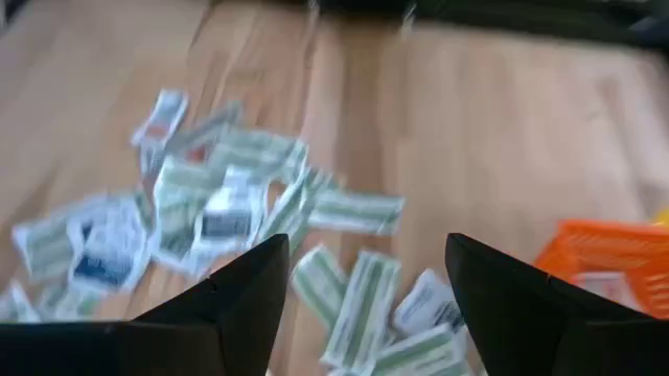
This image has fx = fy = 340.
Depth reading at pixel 216,131? Use inches. Return JSON. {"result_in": 11.9}
Say the depth of pixel 476,43. Use inches. Return JSON. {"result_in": 15.6}
delta depth pixel 305,138 vs pixel 547,322? Use inches. Return JSON. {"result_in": 9.8}
Estimate the true distance between pixel 251,302 and pixel 155,34. Use inches. Return JSON. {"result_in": 15.2}
Camera-to-pixel 274,121 range? Use inches. Return JSON. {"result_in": 12.5}
please estimate depth for pixel 155,34
Use inches. Return JSON. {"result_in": 14.1}
